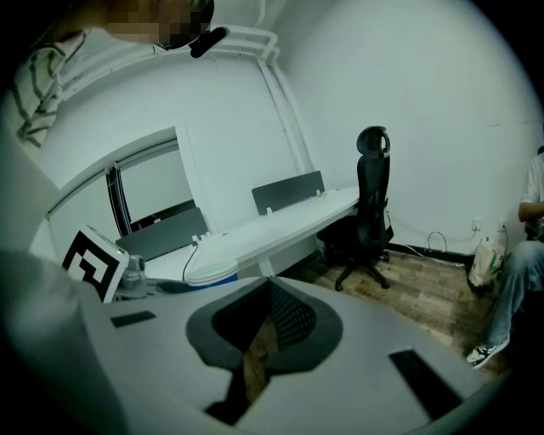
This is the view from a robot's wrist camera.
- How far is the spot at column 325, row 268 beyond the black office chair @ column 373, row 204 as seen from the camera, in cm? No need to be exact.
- approx. 49 cm
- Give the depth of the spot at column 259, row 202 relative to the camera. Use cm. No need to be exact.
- approx. 108 cm
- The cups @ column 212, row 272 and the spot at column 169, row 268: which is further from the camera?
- the spot at column 169, row 268
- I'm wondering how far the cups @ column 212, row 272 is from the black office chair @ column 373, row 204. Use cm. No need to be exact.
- approx. 106 cm
